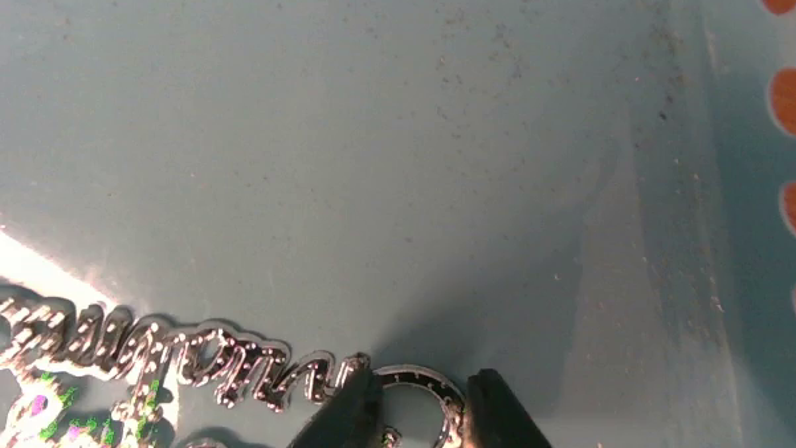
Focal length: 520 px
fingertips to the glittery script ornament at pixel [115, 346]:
5.8 cm
